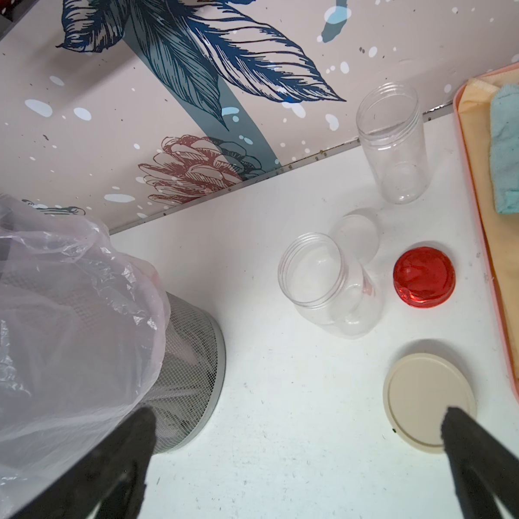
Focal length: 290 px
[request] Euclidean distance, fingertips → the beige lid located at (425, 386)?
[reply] Estimated at 23.2 cm.
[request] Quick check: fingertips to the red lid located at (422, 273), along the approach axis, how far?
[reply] Estimated 21.7 cm.
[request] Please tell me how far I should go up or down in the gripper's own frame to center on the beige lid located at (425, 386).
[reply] Shift 14.1 cm down.
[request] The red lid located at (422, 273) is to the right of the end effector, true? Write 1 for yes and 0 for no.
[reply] 1
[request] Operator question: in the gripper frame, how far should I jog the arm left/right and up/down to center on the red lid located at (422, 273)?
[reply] Shift 13.7 cm right and 7.0 cm down.
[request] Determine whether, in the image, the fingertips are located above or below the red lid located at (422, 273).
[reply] The fingertips appear below the red lid located at (422, 273) in the image.
